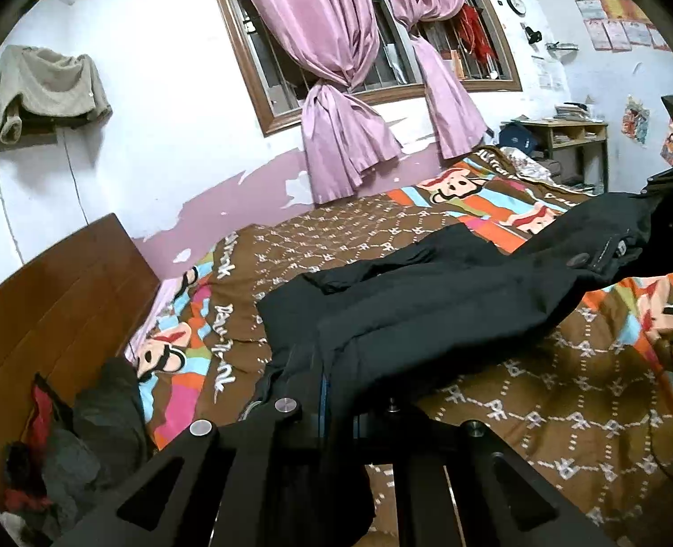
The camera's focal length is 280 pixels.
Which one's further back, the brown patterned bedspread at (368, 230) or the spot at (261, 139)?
The spot at (261, 139).
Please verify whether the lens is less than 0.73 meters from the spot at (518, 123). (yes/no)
No.
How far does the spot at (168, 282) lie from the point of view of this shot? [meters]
1.259 meters.
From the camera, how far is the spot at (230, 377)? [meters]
0.496 meters.
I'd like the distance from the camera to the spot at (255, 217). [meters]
1.312 meters.
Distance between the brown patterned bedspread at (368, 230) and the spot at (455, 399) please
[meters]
0.615 meters.
